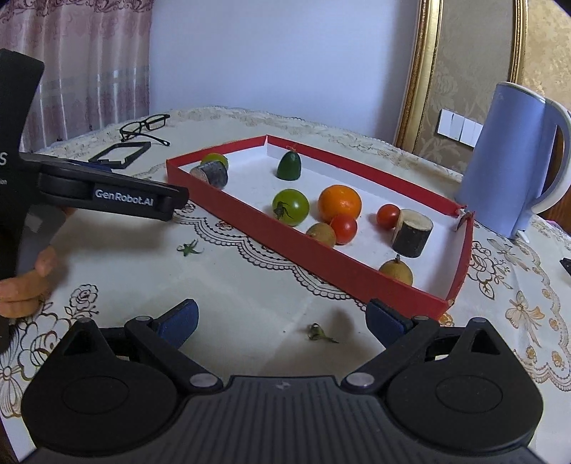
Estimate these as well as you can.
depth at the spot at (x=285, y=148) - 39.5 cm.
foreground pick, the spot at (x=119, y=206) vs the spot at (x=413, y=221) - The spot at (x=119, y=206).
the spot at (x=132, y=329) z-depth - 7.6 cm.
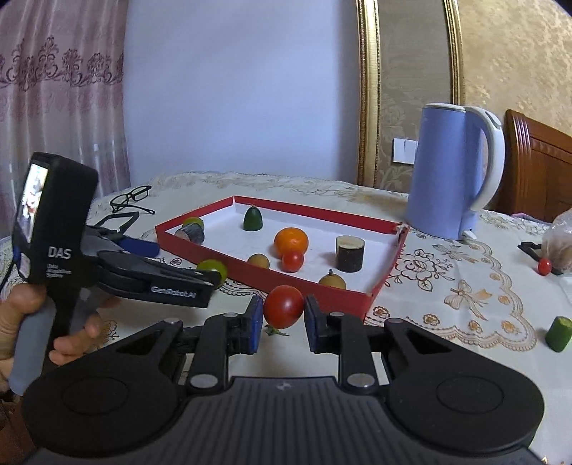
depth at the spot at (x=98, y=189) - 117.5 cm.
foreground pick, the spot at (x=344, y=334) vs the spot at (x=130, y=81) - The spot at (x=344, y=334).
the spot at (x=307, y=34) z-depth - 86.0 cm.
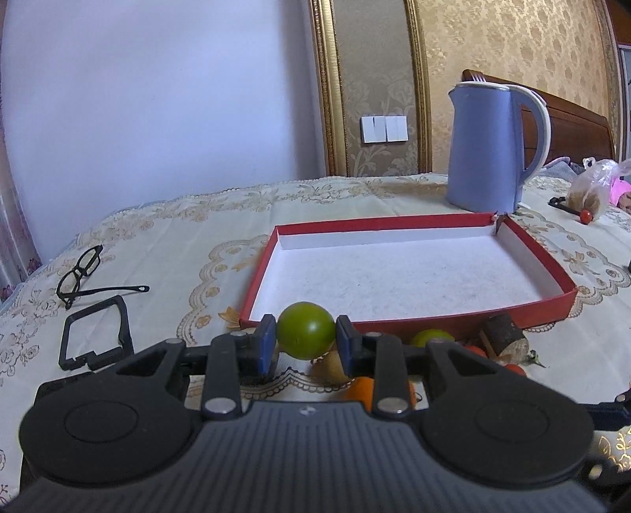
depth at the spot at (x=540, y=116) - 32.6 cm.
foreground pick, the spot at (x=362, y=112) vs the spot at (x=146, y=424) - The spot at (x=146, y=424).
the spot at (x=407, y=90) z-depth - 87.4 cm.
